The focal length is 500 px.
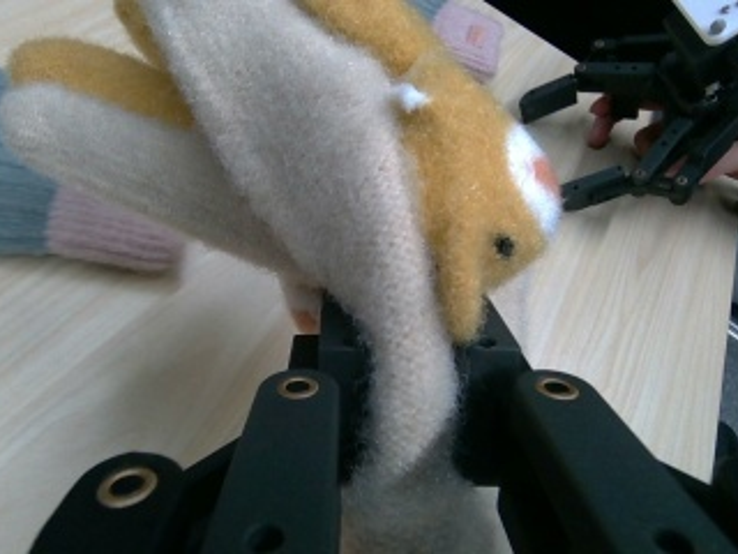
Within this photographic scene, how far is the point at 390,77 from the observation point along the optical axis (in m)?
0.090

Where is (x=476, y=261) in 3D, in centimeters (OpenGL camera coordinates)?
(1.9, 0.3, -8.8)

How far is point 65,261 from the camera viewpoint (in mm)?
210

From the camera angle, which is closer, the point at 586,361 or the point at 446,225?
the point at 446,225

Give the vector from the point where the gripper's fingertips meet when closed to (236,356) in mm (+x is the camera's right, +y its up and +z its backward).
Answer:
(-63, -27, -100)

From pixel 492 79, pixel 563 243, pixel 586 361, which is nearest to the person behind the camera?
pixel 586 361

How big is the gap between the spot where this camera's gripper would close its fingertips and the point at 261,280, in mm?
136

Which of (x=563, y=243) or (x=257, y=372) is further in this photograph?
(x=563, y=243)

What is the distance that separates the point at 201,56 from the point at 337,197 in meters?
0.036

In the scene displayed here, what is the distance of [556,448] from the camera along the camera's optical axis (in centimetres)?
6.1

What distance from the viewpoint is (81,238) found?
7.96 inches

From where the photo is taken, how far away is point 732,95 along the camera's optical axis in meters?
0.295

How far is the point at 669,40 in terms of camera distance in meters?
0.319

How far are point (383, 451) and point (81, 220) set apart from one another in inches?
7.13

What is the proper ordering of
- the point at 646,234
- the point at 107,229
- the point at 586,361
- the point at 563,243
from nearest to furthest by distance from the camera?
the point at 107,229 < the point at 586,361 < the point at 563,243 < the point at 646,234

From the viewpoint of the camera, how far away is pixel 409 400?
81mm

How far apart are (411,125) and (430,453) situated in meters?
0.055

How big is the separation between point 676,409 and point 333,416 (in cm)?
28.0

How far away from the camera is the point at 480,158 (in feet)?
0.292

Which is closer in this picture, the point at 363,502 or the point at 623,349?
the point at 363,502

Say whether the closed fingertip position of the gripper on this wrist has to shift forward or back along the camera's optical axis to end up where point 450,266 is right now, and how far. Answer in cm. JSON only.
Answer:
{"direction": "back", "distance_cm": 2.8}

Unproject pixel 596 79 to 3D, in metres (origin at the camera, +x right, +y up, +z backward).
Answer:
(0.155, 0.135, -0.345)

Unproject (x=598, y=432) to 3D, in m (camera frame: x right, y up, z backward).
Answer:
(0.029, -0.020, -0.064)

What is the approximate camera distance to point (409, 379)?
8.2cm

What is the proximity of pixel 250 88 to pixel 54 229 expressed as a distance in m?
0.157

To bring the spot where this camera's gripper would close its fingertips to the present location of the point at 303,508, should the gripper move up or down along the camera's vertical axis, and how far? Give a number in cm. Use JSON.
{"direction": "down", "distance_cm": 1.6}

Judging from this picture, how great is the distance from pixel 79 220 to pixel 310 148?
161 mm
